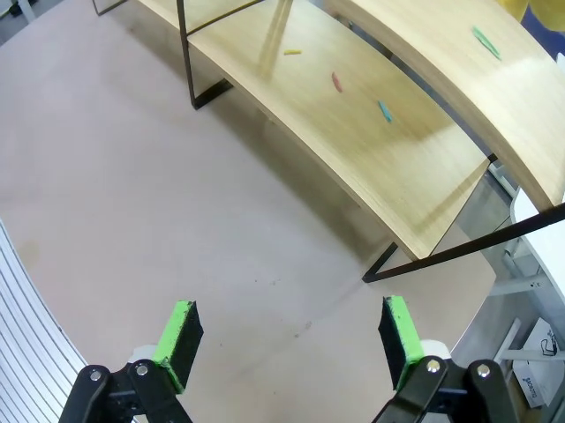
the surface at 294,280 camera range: 45 centimetres
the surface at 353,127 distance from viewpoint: 35 centimetres
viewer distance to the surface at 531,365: 112 centimetres
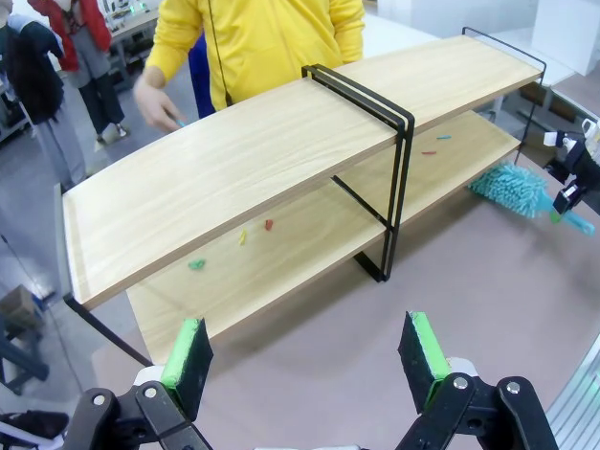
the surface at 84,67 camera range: 211 centimetres
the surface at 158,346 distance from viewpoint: 44 centimetres
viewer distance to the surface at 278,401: 53 centimetres
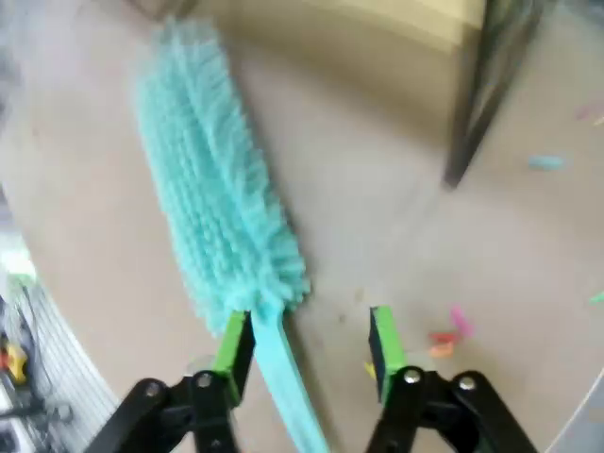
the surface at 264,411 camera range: 29 centimetres
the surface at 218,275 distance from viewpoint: 30 centimetres
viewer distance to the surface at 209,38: 36 centimetres
